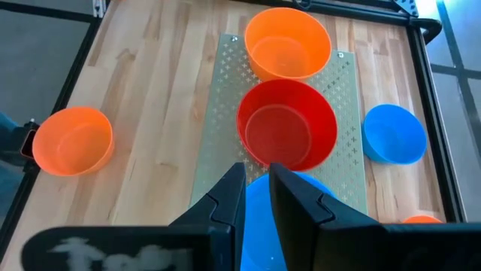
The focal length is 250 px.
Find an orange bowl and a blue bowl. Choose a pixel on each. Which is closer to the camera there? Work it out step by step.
Orange bowl: pixel (74, 135), depth ≈ 43.3 cm
Blue bowl: pixel (394, 141), depth ≈ 48.6 cm
Compare the depths: 43.3 < 48.6
Closer: orange bowl
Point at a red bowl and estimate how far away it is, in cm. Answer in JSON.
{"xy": [286, 117], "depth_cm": 32.7}
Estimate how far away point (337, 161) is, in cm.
32.1
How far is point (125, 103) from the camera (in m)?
0.470
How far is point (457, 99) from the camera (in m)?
1.642
